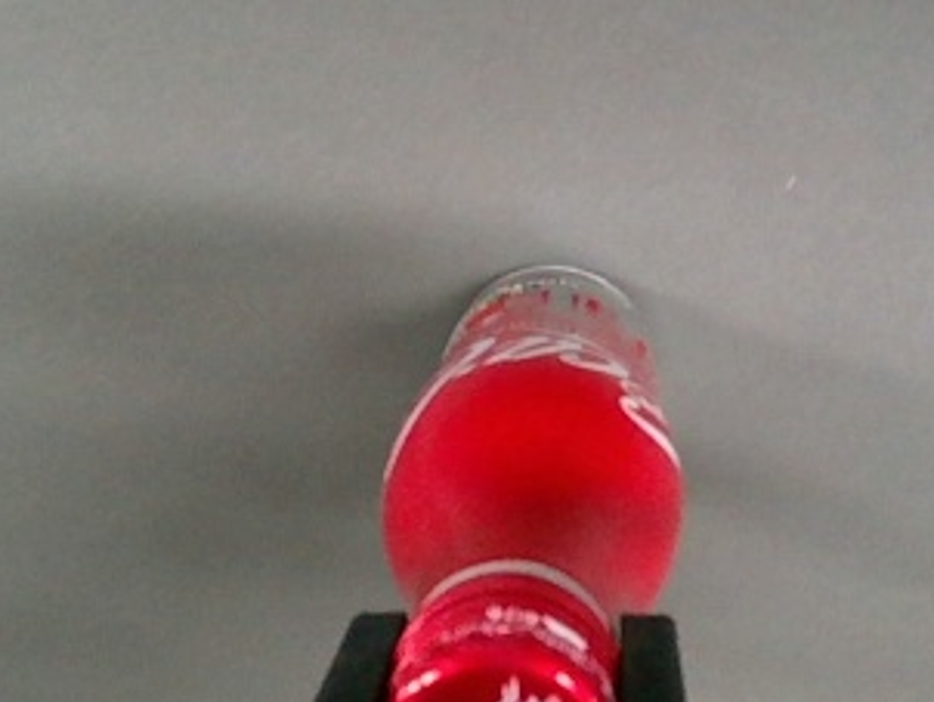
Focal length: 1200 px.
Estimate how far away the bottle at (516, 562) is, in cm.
18.1
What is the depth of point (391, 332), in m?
0.300
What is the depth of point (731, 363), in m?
0.301
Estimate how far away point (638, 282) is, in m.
0.297
